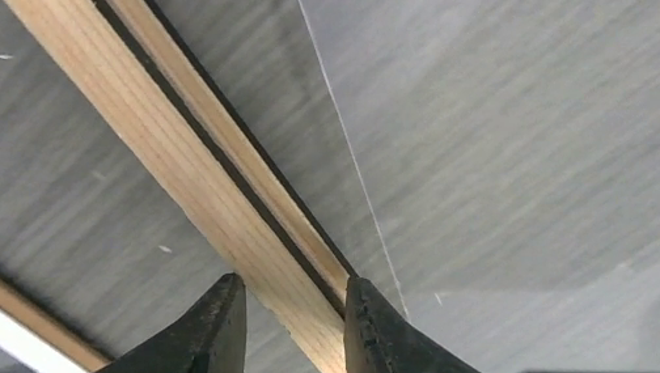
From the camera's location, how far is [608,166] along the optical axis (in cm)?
15.4

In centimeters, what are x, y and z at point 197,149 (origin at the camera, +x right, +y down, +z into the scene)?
(-2.9, -0.8, 12.1)

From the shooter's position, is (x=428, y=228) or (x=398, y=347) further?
(x=428, y=228)

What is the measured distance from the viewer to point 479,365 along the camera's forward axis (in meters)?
0.179

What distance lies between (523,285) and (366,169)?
0.061 metres

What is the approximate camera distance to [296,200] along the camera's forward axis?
15.1 centimetres

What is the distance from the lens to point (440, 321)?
17.1cm

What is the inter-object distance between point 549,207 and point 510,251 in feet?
0.054

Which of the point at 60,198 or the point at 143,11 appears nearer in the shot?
the point at 143,11

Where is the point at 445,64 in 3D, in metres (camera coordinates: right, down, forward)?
(0.028, -0.029, 0.140)

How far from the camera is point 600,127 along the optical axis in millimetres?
149

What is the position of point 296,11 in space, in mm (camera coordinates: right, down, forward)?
(-8, -40, 133)

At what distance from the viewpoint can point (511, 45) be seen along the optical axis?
0.139 metres

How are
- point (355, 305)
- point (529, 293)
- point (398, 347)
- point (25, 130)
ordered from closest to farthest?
point (398, 347), point (355, 305), point (25, 130), point (529, 293)

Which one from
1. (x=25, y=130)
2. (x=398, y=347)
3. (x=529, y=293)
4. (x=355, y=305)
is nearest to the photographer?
(x=398, y=347)

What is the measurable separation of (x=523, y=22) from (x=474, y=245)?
6.0 cm

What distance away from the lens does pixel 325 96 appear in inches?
5.55

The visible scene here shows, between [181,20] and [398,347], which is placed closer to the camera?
[398,347]

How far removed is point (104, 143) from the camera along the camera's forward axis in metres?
0.142

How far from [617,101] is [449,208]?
4.9 cm

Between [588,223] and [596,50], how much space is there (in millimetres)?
48

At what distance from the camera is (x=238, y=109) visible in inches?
5.54

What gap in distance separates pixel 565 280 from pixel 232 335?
0.111 m
